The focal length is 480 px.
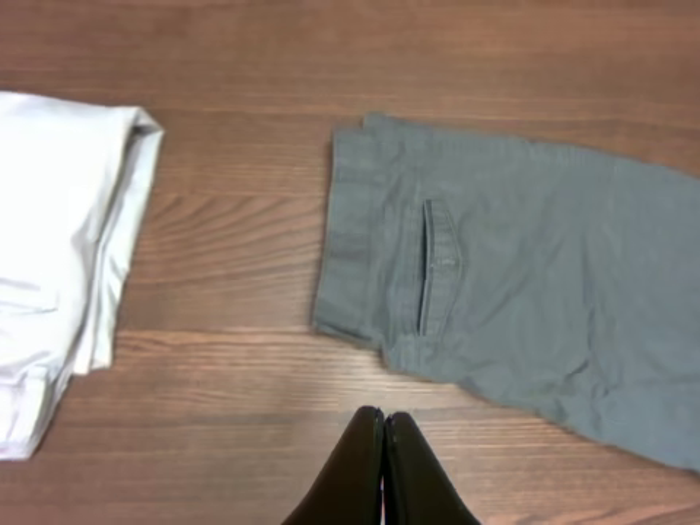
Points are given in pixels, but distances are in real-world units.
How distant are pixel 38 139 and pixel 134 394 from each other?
222 millimetres

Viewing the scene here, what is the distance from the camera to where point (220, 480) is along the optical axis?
0.391m

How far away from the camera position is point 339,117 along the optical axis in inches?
18.77

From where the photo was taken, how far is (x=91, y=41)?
484 mm

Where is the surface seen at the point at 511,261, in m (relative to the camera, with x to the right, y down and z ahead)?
(0.145, -0.001, 0.416)

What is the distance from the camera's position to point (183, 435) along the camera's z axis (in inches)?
15.67

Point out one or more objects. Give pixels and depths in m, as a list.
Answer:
- slit pocket [426,263]: 0.407 m

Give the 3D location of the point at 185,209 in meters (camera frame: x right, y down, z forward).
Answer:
(-0.149, -0.049, 0.446)

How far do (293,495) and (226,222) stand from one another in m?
0.243

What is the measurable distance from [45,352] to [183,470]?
0.457 feet

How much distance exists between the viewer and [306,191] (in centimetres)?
45.6

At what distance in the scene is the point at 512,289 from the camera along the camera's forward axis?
0.411m

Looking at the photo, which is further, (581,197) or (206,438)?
(581,197)

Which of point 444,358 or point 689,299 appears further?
point 689,299

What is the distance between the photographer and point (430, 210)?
430 millimetres

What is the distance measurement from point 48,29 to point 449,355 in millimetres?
495

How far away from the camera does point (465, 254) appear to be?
1.347 ft

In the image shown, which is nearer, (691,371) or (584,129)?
(691,371)
